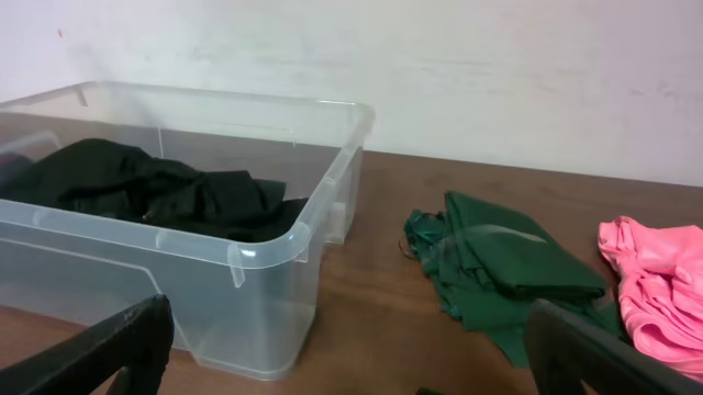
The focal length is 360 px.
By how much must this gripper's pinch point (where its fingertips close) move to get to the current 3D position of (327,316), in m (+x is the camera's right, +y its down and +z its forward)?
(-0.018, 0.071, 0.217)

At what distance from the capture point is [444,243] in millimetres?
334

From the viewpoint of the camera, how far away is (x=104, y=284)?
235 millimetres

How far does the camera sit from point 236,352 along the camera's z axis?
0.789 ft

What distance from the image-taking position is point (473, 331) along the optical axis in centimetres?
29.9

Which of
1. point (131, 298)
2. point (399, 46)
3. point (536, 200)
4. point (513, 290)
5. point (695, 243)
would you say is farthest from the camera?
point (399, 46)

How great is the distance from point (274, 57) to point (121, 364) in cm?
58.9

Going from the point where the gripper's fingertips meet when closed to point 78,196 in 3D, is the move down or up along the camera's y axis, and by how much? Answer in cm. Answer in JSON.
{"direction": "up", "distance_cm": 3.4}

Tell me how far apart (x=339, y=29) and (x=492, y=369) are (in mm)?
498

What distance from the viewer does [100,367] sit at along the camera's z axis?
69 mm

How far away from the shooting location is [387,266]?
371 millimetres

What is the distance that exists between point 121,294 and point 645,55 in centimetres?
66.5

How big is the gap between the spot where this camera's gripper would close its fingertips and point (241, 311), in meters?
0.14

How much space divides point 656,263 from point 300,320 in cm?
33.0

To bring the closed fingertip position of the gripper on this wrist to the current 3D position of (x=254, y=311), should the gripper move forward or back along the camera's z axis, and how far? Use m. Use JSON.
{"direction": "forward", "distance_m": 0.114}

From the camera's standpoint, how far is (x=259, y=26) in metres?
0.58

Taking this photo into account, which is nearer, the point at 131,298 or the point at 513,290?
the point at 131,298

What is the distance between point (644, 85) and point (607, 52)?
7.3cm

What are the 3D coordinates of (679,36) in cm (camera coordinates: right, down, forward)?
(43.8, -21.1, 46.8)

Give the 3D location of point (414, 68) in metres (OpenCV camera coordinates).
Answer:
(0.104, -0.199, 0.555)

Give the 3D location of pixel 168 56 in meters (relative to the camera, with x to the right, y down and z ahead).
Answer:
(-0.321, -0.250, 0.633)

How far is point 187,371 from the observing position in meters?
0.26

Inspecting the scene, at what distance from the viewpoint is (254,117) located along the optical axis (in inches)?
17.07

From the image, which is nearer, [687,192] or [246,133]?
[246,133]

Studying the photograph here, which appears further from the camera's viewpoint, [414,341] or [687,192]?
[687,192]

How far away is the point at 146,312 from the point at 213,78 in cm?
63.0

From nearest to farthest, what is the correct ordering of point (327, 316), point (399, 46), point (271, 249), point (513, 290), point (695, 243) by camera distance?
point (271, 249) < point (513, 290) < point (327, 316) < point (695, 243) < point (399, 46)
